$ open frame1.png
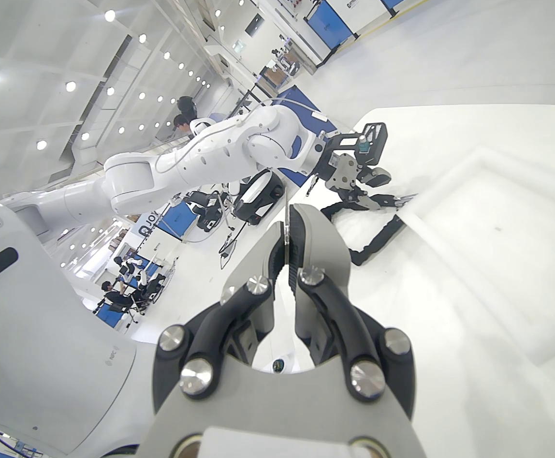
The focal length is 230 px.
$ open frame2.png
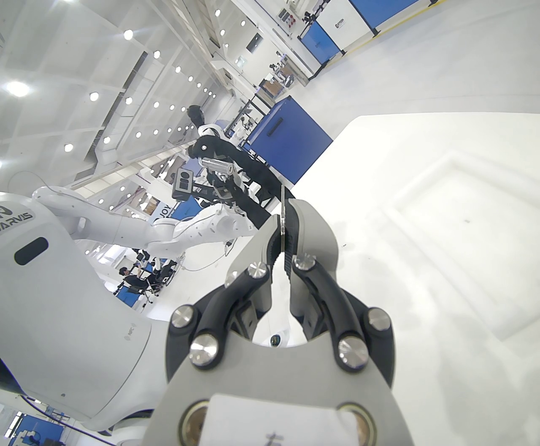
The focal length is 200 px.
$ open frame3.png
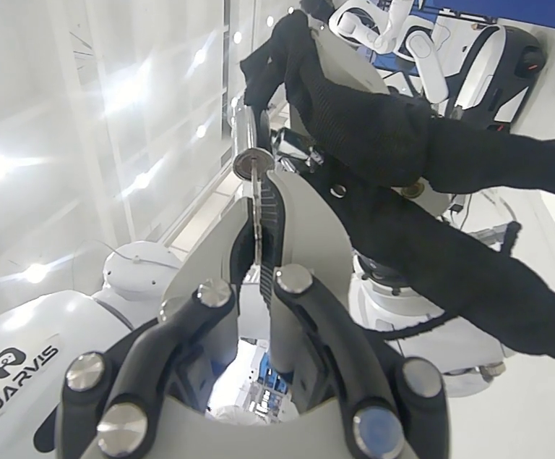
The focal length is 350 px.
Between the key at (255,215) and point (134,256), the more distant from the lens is point (134,256).
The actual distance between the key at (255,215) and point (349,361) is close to 0.06 m.
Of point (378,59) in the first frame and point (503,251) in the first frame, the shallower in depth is point (503,251) in the first frame.
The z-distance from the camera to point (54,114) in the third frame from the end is 3.57 m.
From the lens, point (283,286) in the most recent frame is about 0.09 m away.
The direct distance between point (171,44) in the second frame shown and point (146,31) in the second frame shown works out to 0.97 m.
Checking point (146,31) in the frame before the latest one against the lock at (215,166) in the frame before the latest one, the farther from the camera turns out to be point (146,31) in the frame before the latest one.
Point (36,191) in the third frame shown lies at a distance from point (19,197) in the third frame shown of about 0.18 m.
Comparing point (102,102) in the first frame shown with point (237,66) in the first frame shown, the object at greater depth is point (237,66) in the first frame shown.
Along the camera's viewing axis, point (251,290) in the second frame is 0.08 m out.
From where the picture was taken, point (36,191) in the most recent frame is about 3.30 m away.
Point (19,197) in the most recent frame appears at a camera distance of 3.17 m.
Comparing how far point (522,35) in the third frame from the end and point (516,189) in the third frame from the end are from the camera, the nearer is point (516,189) in the third frame from the end.
